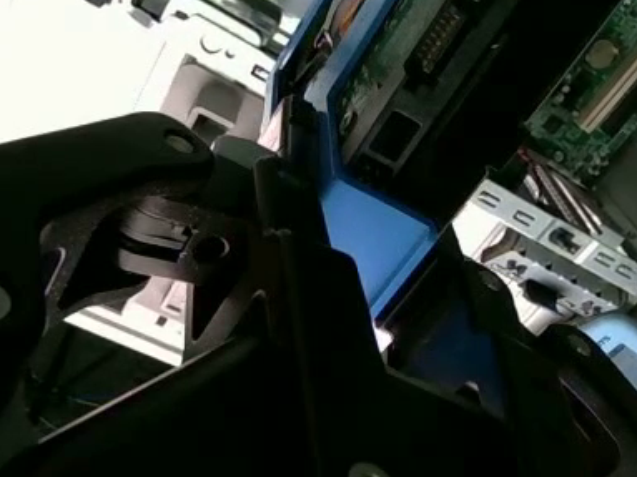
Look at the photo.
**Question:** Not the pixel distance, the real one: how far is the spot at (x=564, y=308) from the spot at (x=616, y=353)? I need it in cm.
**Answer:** approx. 17.9 centimeters

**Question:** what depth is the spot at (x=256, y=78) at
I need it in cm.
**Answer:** approx. 29.1 centimeters

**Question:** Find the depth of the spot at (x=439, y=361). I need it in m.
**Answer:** approx. 0.119 meters

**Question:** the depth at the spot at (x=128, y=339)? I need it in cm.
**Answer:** approx. 59.9 centimeters

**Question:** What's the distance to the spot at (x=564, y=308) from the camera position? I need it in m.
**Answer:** approx. 0.429 meters

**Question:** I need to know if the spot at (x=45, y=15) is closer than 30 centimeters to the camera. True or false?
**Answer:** false

